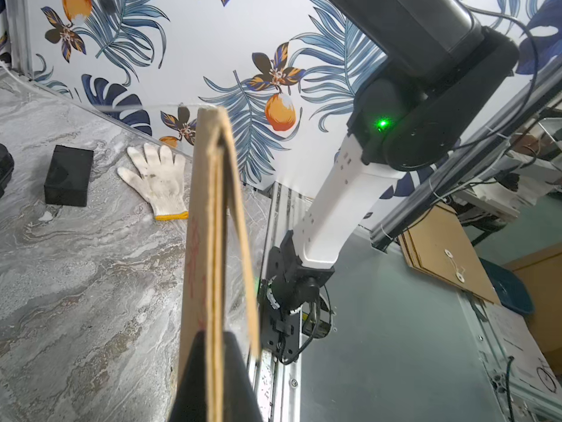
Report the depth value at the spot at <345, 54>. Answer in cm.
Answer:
Roughly 58.9 cm.
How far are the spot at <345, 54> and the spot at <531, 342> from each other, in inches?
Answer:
Roughly 40.1 in.
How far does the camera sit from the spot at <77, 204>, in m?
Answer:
Roughly 0.482 m.
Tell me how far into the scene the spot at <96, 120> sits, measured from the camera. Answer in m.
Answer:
Roughly 0.637 m.
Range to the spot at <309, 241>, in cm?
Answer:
Roughly 46.2 cm.
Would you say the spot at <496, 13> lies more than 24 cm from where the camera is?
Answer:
Yes.
